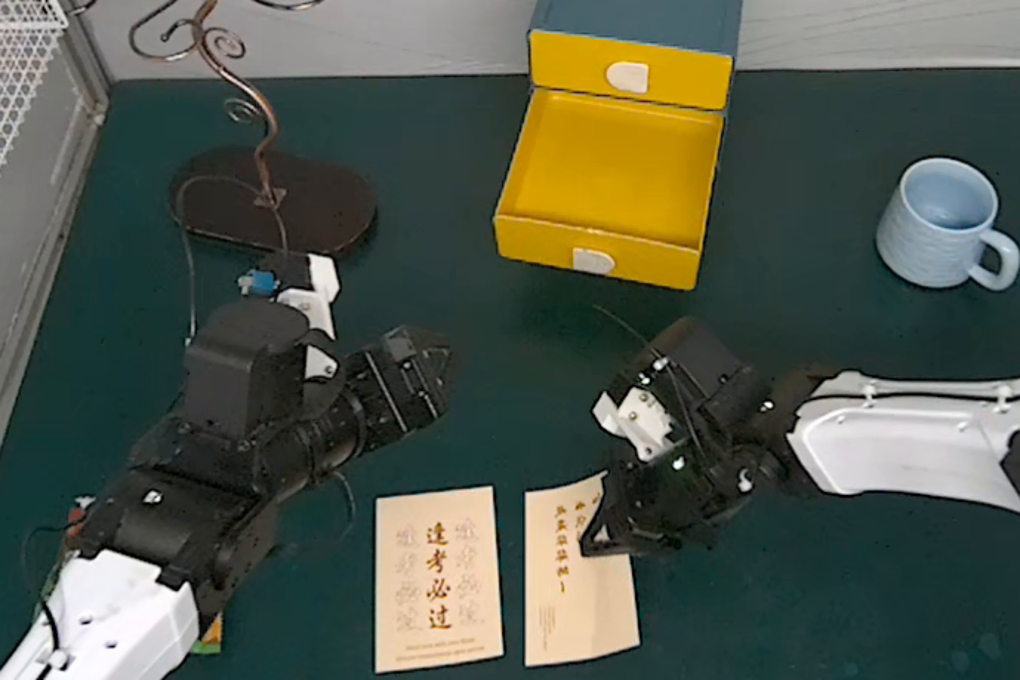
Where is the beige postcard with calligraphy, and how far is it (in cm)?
(437, 587), 87.2 cm
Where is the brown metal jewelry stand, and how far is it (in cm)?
(274, 200), 111.2 cm
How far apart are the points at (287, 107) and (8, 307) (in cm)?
37.5
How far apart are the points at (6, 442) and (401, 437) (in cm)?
46.5
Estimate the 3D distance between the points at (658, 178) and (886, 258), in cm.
24.4
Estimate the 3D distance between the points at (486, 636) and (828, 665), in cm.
26.6
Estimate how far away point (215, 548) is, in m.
0.56
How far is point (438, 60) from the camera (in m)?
1.25
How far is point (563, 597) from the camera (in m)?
0.86
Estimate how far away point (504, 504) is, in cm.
91.8
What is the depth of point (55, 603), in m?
0.52
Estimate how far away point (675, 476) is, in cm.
79.5
